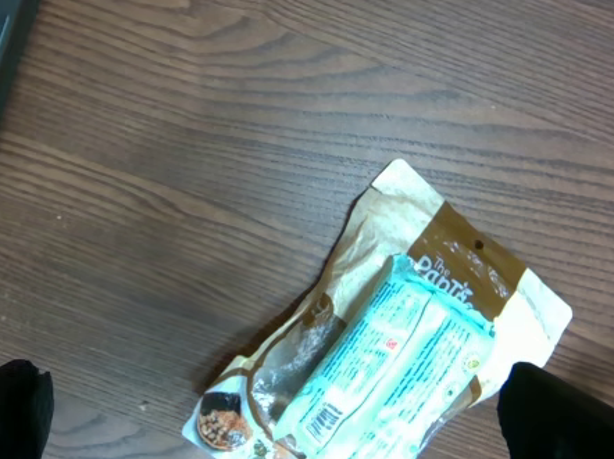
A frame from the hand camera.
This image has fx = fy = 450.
> Do I correct left or right to get aligned with the small barcode seen at (324, 422)? Answer in a sentence.
Relative to the gripper, the small barcode seen at (324, 422) is on the right.
> How far does the hand need to go straight ahead to be even with the small barcode seen at (324, 422)? (in cm) Round it. Answer in a sentence.
Moving straight along its axis, the tool tip reaches the level of the small barcode seen at (324, 422) after 11 cm.
> In the camera on the hand, the small barcode seen at (324, 422) is how much up or down from the gripper center line? (in cm) Round it. Answer in a sentence.
In the gripper frame, the vertical correction needed to align with the small barcode seen at (324, 422) is 14 cm down.
